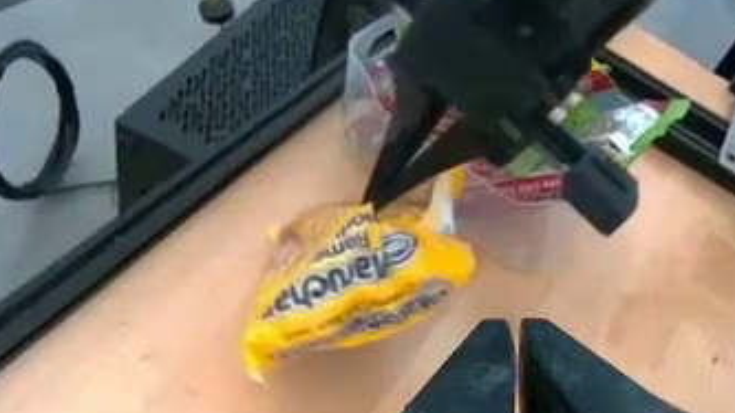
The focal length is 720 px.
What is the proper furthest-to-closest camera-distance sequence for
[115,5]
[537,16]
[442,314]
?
[115,5]
[442,314]
[537,16]

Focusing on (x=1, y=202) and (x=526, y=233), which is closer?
(x=526, y=233)

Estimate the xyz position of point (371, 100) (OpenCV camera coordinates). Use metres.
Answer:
(0.004, -0.070, 0.479)

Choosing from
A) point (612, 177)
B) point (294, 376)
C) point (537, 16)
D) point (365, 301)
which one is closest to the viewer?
point (537, 16)

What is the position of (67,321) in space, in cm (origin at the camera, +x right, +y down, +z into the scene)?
(-15.3, 6.0, 38.7)

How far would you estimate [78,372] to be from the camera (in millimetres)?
371

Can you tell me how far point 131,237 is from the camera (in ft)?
1.369

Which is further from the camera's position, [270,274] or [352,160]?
[352,160]

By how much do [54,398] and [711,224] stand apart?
487mm

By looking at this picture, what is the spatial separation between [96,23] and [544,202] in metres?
1.645

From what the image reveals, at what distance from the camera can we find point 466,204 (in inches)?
19.14

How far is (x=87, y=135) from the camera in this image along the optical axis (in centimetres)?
158.2

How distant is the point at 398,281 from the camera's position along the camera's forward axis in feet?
1.113

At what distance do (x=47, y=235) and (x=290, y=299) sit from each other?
1.184m

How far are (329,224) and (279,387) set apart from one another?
9.2 cm

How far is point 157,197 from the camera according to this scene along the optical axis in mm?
431

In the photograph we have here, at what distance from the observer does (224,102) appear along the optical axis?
919 millimetres

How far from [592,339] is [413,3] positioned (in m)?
0.251

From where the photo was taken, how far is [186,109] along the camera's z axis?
2.948 feet

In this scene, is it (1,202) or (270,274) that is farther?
(1,202)

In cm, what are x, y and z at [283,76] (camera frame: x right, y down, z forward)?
(-10.7, -17.2, 97.5)

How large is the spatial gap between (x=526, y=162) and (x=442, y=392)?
0.381 meters

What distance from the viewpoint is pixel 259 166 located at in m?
0.487
